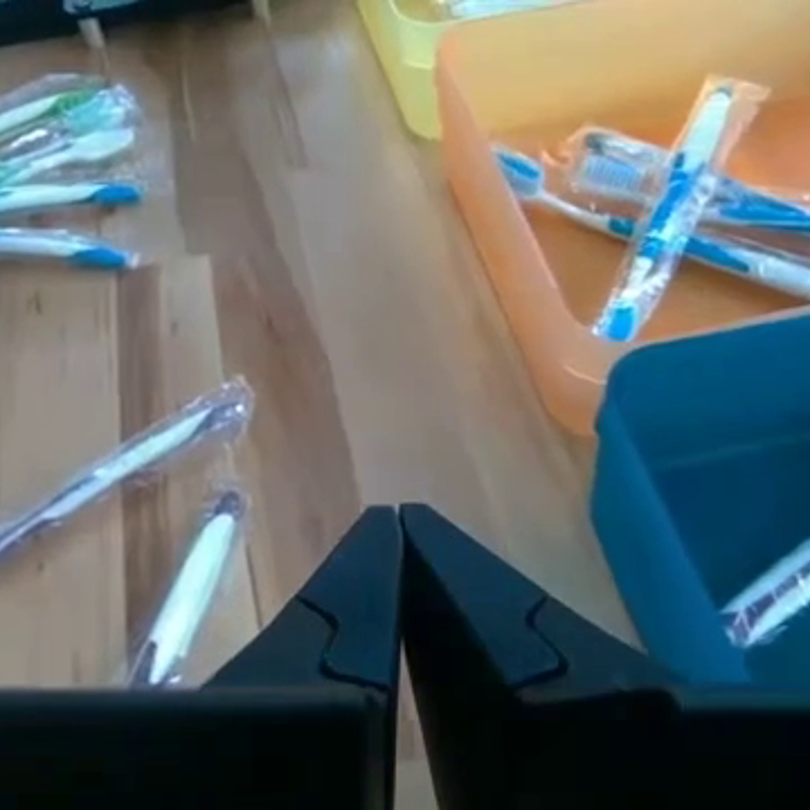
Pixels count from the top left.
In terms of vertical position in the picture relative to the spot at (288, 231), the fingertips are further down.
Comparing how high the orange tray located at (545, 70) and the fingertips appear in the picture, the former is higher.
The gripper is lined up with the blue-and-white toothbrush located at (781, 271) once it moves 17 cm right and 0 cm up.
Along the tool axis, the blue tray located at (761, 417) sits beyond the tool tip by 14 cm.
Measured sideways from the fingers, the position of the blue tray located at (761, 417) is 14 cm right.
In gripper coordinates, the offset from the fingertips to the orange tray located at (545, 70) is 9 cm right, 8 cm up and 28 cm forward.
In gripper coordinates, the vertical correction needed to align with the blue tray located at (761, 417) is 4 cm down.
